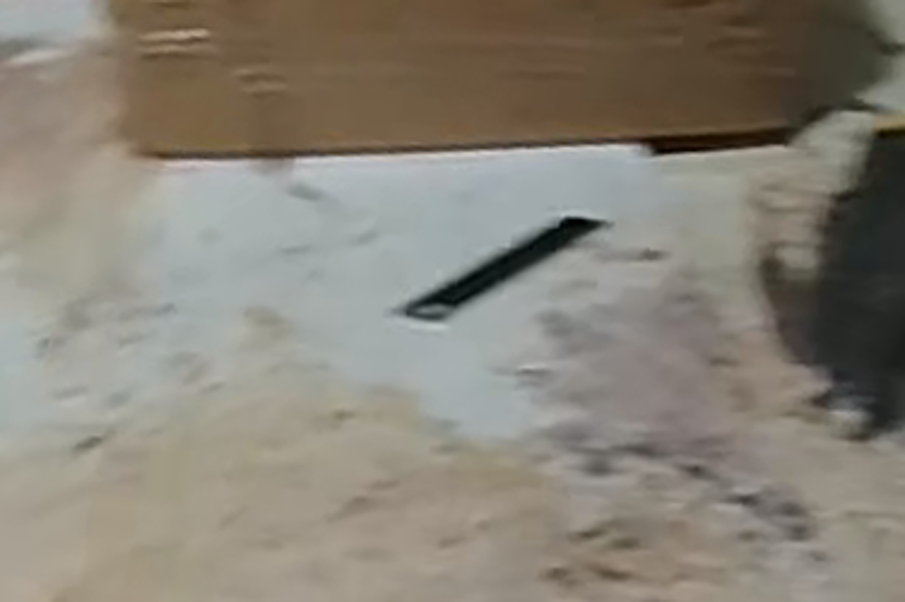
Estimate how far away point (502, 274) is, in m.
0.755
